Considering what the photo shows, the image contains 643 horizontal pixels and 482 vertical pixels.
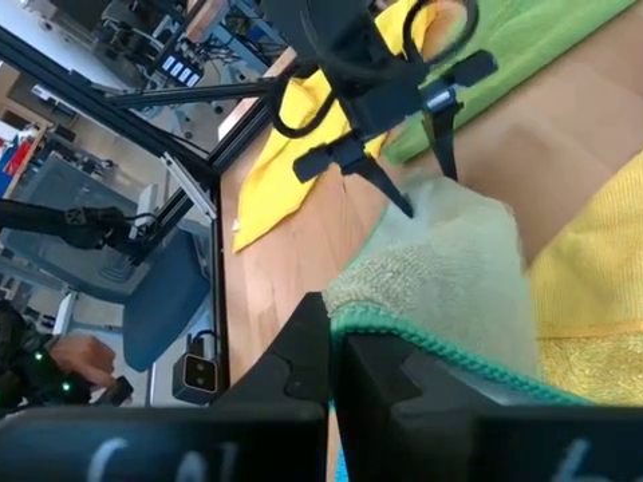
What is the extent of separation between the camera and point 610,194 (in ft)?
0.943

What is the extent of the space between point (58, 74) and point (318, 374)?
0.752 meters

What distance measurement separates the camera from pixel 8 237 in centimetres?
170.9

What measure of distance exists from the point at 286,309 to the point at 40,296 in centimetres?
465.0

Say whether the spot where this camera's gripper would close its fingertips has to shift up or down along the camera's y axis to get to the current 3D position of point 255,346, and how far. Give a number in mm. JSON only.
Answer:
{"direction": "down", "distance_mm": 104}

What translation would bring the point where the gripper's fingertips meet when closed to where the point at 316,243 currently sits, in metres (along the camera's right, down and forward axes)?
(-0.010, -0.016, 0.400)

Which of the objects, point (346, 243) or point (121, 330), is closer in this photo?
point (346, 243)

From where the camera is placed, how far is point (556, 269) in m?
0.295

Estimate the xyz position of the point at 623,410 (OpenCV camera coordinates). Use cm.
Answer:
(2.5, 1.4, 3.8)

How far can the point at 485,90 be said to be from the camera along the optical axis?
1.350ft

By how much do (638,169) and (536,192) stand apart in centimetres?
6.8

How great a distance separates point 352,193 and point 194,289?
1271mm

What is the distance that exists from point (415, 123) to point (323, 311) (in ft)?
1.340

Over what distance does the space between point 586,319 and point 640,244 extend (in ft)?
0.178

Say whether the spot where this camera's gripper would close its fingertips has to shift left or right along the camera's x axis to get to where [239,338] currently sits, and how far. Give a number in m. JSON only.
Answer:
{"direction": "left", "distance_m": 0.107}

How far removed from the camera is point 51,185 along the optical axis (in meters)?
1.521

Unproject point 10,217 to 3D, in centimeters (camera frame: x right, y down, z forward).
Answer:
(-55.9, -4.2, 74.3)

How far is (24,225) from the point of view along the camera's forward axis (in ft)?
2.523

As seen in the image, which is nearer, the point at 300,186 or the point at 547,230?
the point at 547,230

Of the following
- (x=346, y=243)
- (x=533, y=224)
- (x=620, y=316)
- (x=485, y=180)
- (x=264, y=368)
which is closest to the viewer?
(x=264, y=368)

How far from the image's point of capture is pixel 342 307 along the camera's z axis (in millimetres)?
94

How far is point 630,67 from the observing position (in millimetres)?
333

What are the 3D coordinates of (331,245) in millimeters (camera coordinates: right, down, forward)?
(10, 5, 486)

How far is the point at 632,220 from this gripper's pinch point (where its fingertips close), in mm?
251

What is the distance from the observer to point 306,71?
72.0 cm

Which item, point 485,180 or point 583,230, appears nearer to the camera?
point 583,230

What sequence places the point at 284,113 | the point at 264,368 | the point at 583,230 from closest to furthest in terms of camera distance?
the point at 264,368
the point at 583,230
the point at 284,113
